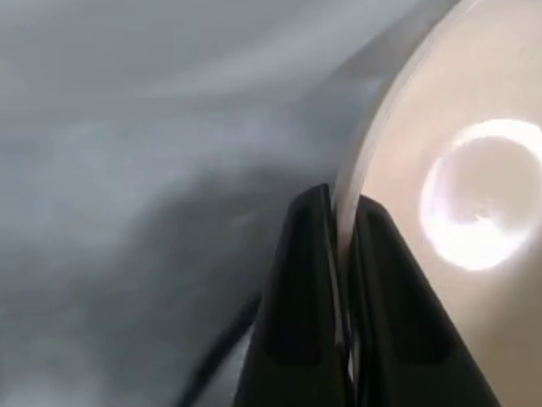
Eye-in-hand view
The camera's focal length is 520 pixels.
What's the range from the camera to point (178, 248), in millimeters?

704 millimetres

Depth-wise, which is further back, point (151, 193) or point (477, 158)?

point (151, 193)

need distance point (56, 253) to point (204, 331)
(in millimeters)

220 millimetres

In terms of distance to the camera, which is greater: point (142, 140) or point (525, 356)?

point (142, 140)

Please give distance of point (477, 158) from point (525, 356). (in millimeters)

69 millimetres

